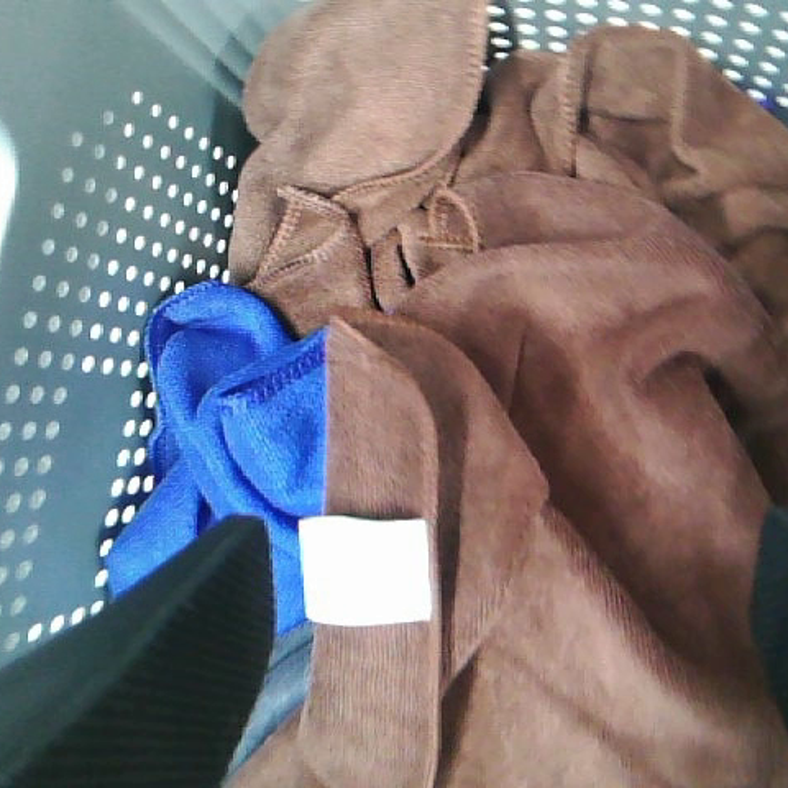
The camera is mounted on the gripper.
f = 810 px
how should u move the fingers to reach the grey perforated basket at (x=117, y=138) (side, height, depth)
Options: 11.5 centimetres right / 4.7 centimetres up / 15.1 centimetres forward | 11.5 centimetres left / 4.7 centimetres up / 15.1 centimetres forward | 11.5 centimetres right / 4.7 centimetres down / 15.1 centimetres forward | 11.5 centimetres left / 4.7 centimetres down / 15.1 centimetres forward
11.5 centimetres left / 4.7 centimetres up / 15.1 centimetres forward
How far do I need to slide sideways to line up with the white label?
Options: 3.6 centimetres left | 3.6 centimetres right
3.6 centimetres left
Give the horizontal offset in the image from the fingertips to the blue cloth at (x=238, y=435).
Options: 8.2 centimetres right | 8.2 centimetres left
8.2 centimetres left
